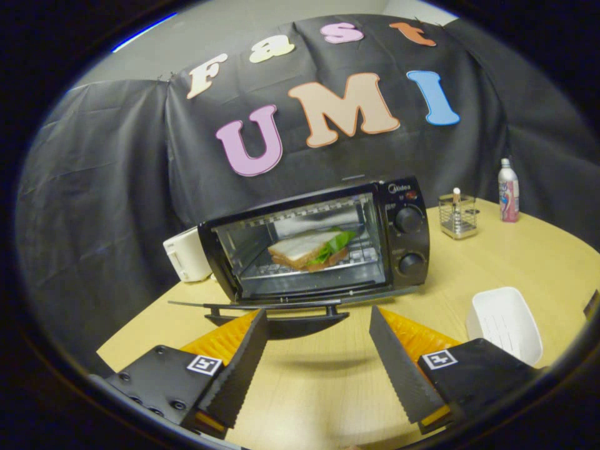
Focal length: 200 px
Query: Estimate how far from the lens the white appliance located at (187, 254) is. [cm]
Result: 56.9
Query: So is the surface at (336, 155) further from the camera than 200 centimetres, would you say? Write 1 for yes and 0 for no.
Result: 0
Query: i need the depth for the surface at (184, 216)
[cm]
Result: 93.6
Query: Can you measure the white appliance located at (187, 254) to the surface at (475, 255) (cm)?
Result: 75.8
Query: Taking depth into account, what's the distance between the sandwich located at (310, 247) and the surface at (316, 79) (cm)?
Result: 76.6
